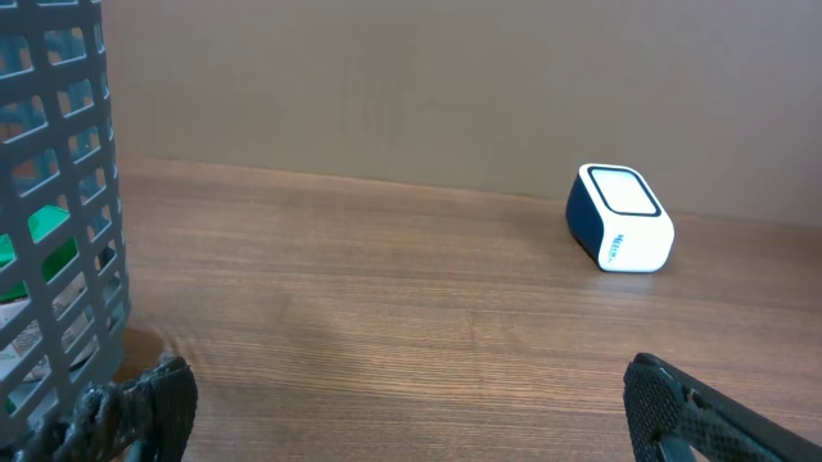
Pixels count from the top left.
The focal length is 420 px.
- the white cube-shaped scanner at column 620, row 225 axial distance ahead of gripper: 34 cm.
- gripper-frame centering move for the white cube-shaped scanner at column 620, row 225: Right: 23 cm / down: 12 cm.
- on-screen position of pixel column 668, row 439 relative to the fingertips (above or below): Below.
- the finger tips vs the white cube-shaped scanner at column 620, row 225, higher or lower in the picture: Lower.
